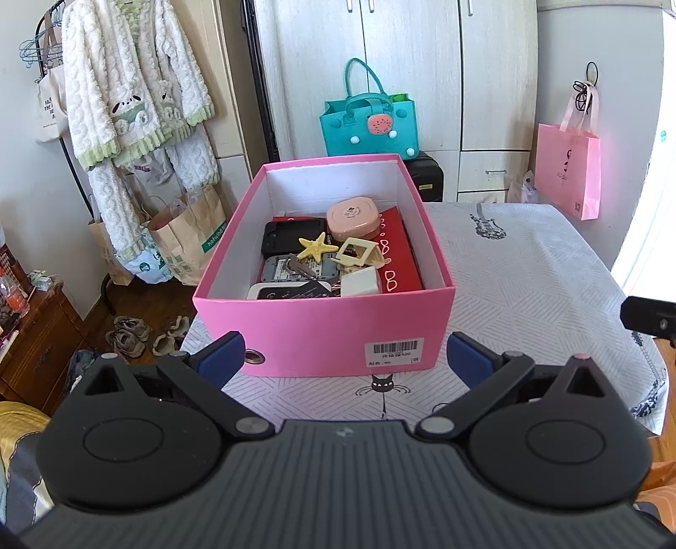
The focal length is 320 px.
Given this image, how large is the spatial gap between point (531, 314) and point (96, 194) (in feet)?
3.558

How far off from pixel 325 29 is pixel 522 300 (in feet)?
3.304

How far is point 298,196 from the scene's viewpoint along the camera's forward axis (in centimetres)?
48.1

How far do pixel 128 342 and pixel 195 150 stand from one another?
85.0 centimetres

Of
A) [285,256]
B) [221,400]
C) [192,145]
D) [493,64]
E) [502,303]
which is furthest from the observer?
[192,145]

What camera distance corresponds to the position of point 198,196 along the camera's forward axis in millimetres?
1100

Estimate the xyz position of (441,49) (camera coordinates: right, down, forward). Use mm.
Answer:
(346, -749, 886)

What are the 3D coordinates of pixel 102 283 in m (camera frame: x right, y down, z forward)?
(-1.201, 0.106, 1.235)

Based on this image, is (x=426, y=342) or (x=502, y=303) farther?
(x=502, y=303)

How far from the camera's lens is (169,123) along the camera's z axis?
34.00 inches

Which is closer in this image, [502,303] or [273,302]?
[273,302]

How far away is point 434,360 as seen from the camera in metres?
0.275

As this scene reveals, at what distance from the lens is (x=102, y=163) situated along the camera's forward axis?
26.93 inches

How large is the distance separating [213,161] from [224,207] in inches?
9.63

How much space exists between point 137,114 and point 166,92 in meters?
0.180

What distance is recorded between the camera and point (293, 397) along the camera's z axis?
0.897 ft

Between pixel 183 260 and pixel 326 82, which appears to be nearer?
pixel 326 82

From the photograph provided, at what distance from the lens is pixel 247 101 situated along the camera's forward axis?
1156mm

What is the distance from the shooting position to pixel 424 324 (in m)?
0.238

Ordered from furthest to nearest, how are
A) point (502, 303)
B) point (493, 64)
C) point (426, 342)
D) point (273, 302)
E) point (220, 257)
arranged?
point (493, 64)
point (502, 303)
point (220, 257)
point (426, 342)
point (273, 302)

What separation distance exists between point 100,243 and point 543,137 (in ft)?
6.077

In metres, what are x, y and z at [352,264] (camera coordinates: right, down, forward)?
(0.011, 0.003, 0.363)

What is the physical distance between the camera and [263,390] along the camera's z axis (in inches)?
11.01
